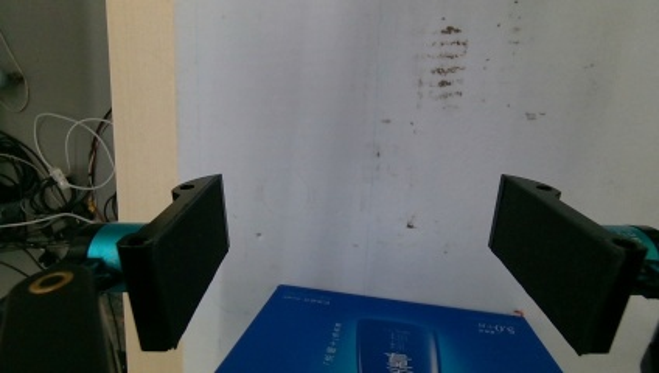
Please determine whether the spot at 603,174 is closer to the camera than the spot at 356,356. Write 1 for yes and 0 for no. 0
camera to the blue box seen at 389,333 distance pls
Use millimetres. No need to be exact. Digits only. 283
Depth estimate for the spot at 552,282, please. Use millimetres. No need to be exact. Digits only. 83
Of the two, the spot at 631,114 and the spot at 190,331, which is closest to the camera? spot at 631,114
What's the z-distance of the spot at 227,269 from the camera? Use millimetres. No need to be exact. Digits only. 367
